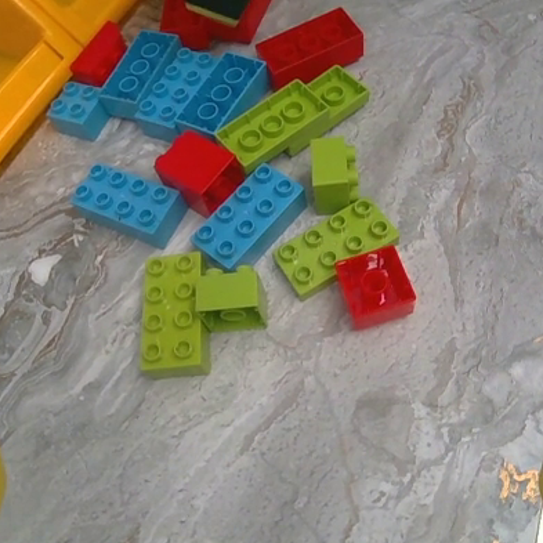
Measure the width of the small lime brick seen at (333,180) from the image. (in mm)
24 mm
Length of the small lime brick seen at (333,180) (longest side) (mm)?
40 mm
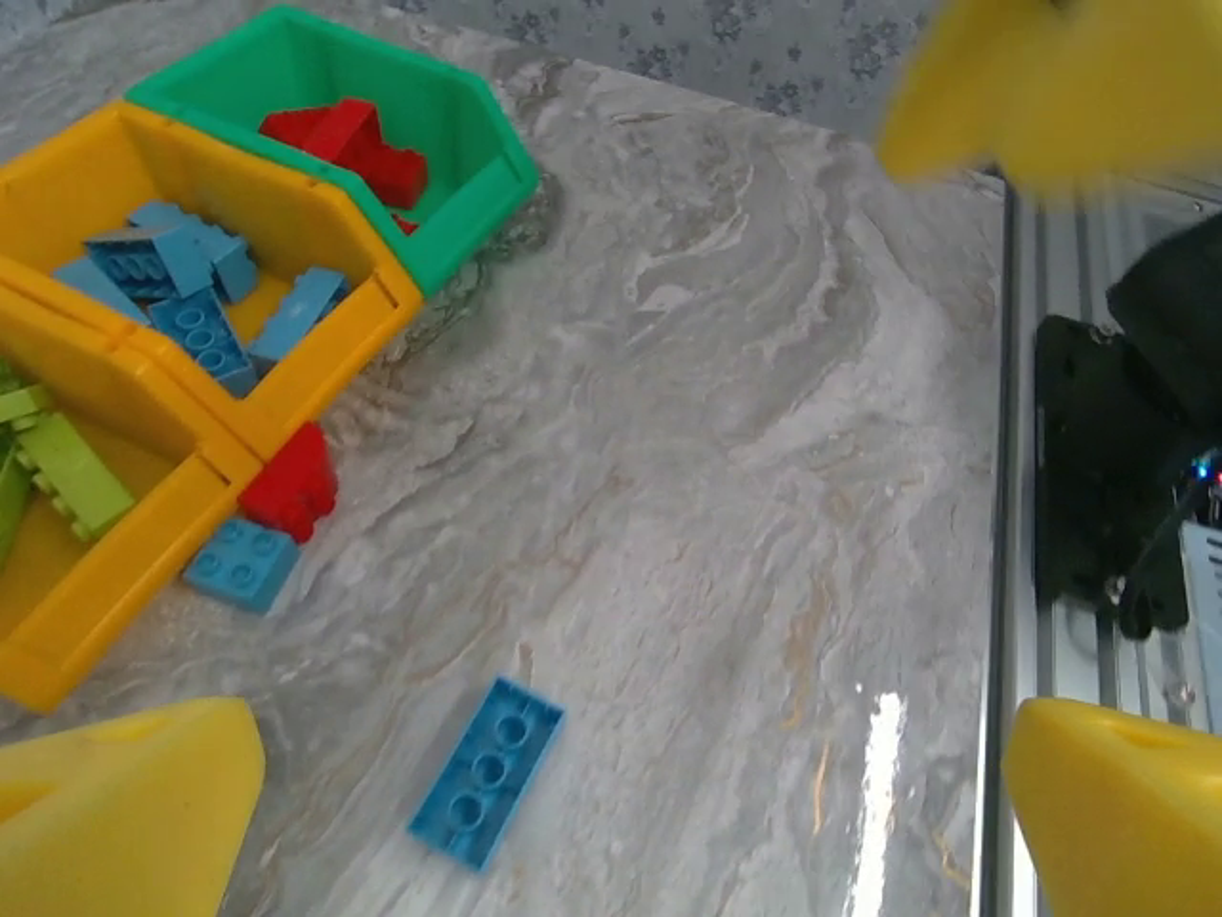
Measure the width of the small blue brick seen at (243,564) from the image. (in mm)
35 mm
